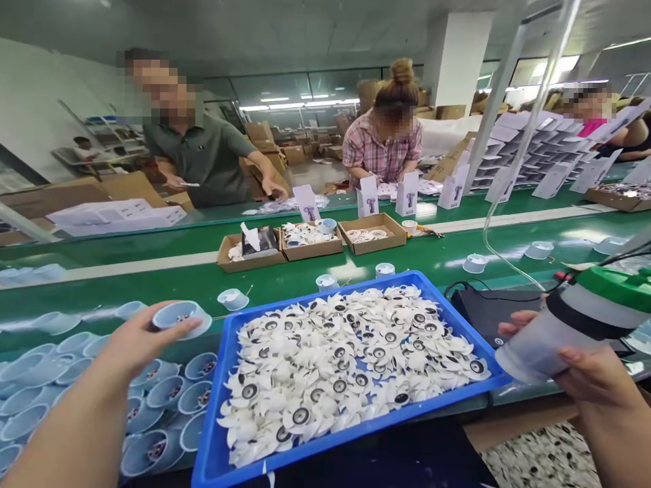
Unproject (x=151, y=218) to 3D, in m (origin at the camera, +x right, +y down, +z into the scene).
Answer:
(-0.848, -0.168, 1.221)

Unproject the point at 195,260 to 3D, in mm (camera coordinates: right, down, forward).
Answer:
(-373, 67, 699)

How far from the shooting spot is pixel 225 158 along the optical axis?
3.968ft

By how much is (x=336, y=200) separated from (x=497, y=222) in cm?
80.1

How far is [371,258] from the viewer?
2.503ft

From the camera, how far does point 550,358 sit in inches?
7.32

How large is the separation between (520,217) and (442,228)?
37.2 cm

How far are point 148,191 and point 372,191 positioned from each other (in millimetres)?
2137

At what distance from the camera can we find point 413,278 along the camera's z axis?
48.9 centimetres

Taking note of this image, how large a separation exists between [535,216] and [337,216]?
907 mm

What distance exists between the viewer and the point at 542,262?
1.843 feet

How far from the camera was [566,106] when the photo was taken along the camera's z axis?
3.560 feet

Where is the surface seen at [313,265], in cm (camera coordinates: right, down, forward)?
(-3.5, 9.7, 73.9)

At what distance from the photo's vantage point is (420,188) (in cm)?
115.6

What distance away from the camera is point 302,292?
658 millimetres

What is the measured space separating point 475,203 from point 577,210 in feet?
1.310

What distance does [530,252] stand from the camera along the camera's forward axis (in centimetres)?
58.5
